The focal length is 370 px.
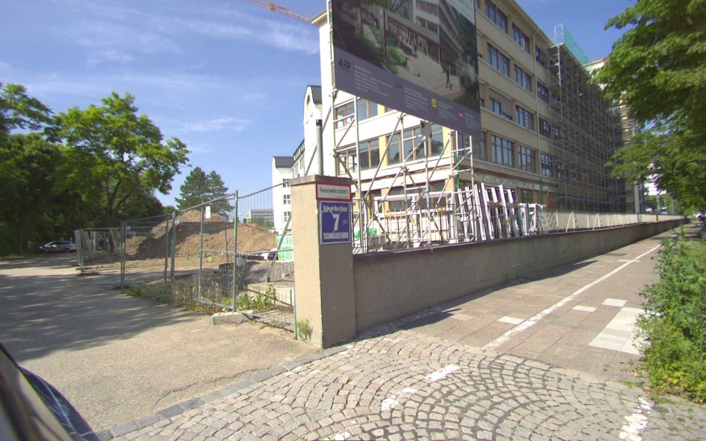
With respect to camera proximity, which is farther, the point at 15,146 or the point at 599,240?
the point at 15,146

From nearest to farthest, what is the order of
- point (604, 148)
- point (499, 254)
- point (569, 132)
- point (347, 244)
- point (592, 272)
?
point (347, 244), point (499, 254), point (592, 272), point (569, 132), point (604, 148)

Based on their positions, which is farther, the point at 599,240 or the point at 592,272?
the point at 599,240

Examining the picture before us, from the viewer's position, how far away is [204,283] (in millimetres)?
10819

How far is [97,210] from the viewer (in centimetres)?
5631

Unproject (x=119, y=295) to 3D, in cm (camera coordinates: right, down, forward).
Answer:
(-584, 190, 939)

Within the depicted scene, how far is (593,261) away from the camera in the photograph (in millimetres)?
11973

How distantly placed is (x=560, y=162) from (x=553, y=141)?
2.84m

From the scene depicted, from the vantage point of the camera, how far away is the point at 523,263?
883cm

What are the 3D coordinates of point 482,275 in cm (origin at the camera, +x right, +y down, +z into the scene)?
(267, 108, 726)

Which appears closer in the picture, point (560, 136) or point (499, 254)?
point (499, 254)

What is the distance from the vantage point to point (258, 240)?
2409 centimetres

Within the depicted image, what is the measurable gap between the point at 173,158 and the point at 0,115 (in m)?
9.54

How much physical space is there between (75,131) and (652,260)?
3078cm

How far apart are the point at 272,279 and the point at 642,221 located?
27.8m

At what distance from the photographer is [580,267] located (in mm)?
10560

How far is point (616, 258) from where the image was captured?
12596mm

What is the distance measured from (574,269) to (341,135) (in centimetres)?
812

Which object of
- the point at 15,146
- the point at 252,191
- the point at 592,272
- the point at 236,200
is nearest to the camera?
the point at 252,191

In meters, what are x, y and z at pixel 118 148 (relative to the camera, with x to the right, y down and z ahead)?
(-15.42, -4.61, 24.66)

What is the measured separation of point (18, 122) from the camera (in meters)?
23.7

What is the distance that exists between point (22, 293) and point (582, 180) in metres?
51.1

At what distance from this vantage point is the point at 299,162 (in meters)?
78.9
